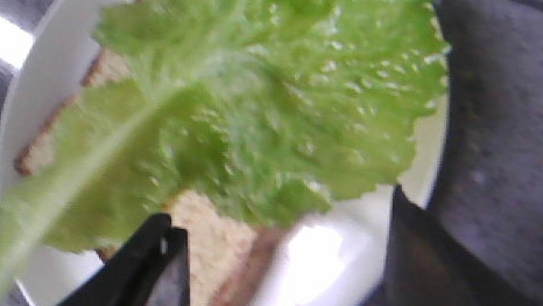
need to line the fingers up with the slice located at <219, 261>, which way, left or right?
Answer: Left.
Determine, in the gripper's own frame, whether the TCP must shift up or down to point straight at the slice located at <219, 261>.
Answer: Down.
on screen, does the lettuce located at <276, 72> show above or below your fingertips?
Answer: Above.
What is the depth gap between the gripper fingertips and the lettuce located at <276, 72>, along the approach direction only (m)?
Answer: ~0.065 m.
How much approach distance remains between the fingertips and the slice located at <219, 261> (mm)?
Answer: ~57 mm.
